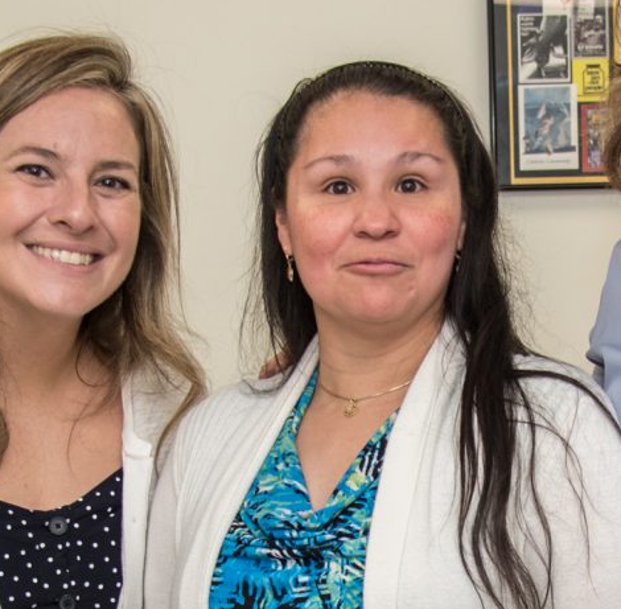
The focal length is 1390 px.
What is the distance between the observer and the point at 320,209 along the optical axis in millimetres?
1634

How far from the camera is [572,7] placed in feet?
8.88

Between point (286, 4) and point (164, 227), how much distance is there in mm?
974

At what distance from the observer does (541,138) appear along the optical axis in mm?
2717

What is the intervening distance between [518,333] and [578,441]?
255mm

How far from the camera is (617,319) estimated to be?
1669 mm

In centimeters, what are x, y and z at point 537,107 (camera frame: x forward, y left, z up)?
(271, -44, 38)

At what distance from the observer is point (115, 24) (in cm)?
280

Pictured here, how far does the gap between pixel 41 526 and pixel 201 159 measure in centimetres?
124

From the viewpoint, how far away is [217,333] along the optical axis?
9.30ft

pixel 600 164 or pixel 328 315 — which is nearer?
pixel 328 315

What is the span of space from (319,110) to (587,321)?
4.01 ft

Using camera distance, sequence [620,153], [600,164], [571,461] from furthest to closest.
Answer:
[600,164], [620,153], [571,461]

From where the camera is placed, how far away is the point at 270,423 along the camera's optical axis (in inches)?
66.5

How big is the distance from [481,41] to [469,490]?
4.76 feet

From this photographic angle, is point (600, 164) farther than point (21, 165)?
Yes

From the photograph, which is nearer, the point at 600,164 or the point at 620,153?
the point at 620,153

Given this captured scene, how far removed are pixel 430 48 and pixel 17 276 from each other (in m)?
1.26

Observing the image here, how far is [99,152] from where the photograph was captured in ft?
5.87

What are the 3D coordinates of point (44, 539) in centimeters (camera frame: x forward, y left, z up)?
(171, 32, -29)

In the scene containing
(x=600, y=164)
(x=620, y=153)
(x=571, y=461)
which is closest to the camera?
(x=571, y=461)

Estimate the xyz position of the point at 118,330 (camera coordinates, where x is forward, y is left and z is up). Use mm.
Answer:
(1945, 263, -38)

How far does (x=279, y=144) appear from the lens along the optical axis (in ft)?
5.83
